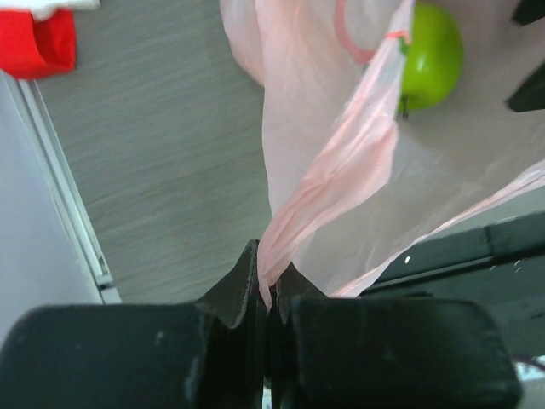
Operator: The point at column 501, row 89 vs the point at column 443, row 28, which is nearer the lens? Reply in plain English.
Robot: The point at column 443, row 28, I think.
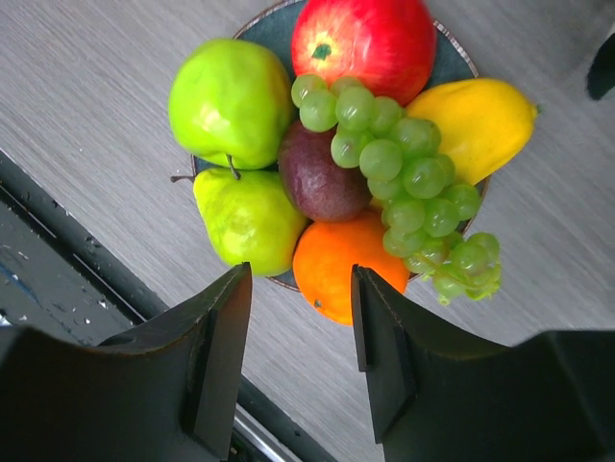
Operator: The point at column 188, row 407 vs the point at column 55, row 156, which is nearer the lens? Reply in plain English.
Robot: The point at column 188, row 407, I think.
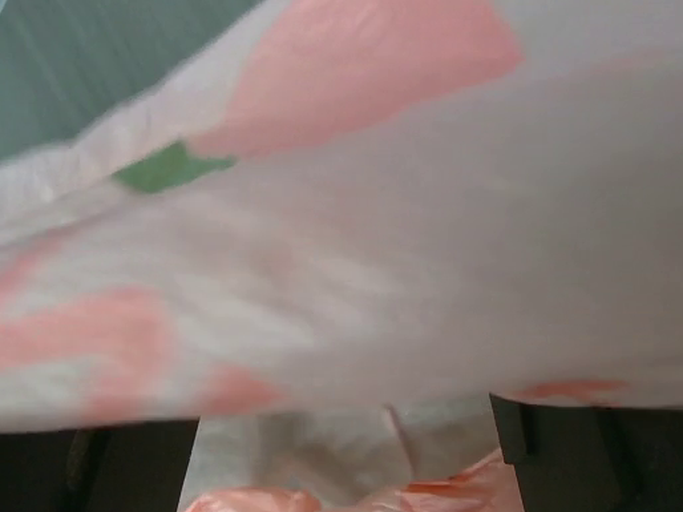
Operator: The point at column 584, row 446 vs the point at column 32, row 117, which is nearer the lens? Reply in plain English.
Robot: The point at column 584, row 446, I think.
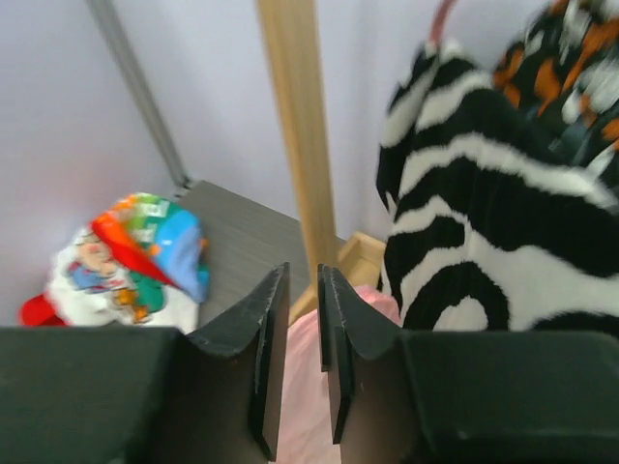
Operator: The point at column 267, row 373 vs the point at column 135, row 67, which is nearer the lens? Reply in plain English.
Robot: The point at column 267, row 373, I think.
